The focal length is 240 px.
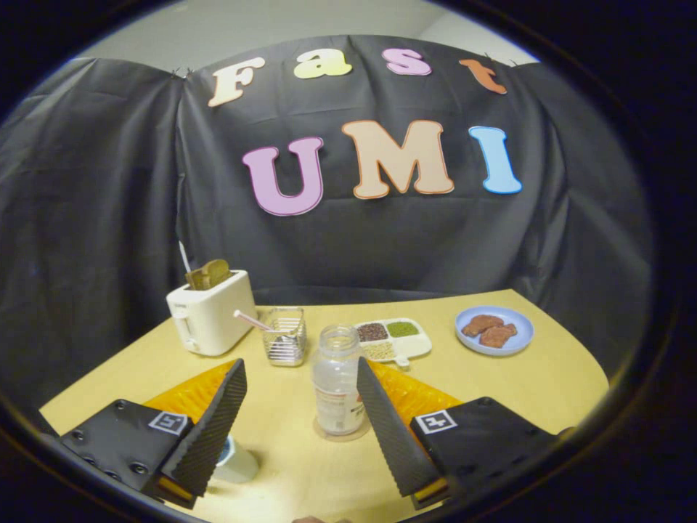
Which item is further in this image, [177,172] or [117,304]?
[177,172]

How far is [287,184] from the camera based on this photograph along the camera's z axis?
78.4 cm

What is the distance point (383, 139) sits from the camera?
2.295ft

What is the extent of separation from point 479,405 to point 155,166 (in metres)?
1.170

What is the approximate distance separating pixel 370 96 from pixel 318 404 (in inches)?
38.70

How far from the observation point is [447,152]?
681 millimetres

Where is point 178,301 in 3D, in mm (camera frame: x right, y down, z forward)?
(-339, 93, 387)

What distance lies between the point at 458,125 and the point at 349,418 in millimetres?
957

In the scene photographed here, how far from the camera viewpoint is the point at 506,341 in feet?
1.257

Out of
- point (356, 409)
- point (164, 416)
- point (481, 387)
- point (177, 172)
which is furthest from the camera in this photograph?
point (177, 172)

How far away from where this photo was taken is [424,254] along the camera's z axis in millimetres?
774

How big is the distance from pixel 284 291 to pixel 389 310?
460 mm

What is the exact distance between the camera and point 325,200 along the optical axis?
0.779 metres

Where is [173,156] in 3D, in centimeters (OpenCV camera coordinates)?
(-75.0, -56.1, 75.0)

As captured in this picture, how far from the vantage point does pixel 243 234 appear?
2.801ft

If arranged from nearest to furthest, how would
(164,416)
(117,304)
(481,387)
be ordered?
1. (164,416)
2. (481,387)
3. (117,304)

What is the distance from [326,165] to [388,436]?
821mm

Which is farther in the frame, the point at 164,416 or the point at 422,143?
the point at 422,143

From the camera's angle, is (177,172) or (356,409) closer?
(356,409)

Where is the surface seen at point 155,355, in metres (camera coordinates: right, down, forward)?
(-0.448, 0.258, 0.385)

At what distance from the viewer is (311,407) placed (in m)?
0.288

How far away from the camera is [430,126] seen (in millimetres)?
663

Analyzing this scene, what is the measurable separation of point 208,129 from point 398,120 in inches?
31.10
